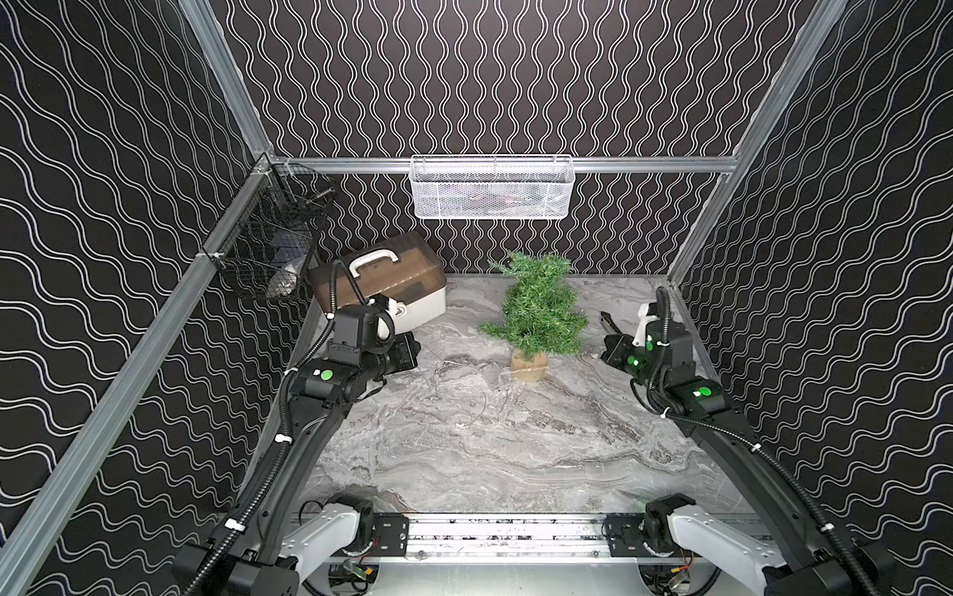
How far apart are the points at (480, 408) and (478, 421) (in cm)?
3.6
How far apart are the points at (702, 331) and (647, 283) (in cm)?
21.6
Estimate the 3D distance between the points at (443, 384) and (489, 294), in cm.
34.2
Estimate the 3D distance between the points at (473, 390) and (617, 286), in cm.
59.3
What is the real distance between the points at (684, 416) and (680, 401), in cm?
2.3
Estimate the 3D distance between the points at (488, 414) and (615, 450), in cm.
31.0
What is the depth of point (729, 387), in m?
0.997
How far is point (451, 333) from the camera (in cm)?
109.0
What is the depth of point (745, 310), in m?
0.928
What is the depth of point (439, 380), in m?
0.988
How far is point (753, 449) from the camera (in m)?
0.472
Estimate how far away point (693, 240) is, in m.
1.121
